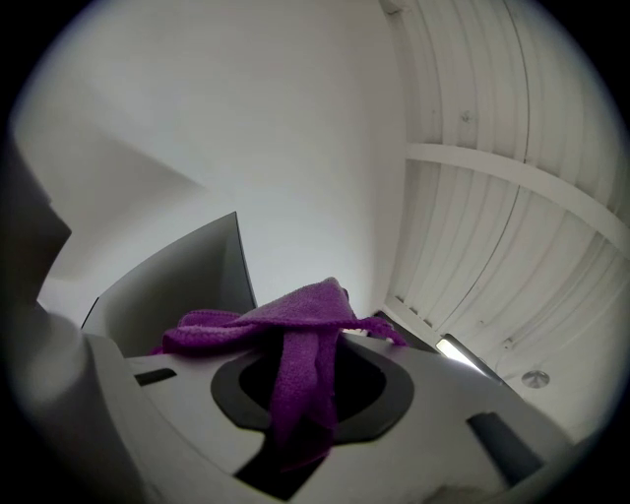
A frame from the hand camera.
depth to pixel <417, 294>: 146.3 cm
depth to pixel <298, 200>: 65.3 cm
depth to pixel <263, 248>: 68.2 cm
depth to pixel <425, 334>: 142.0 cm
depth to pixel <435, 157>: 69.5 cm
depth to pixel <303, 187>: 63.4 cm
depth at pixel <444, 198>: 85.2 cm
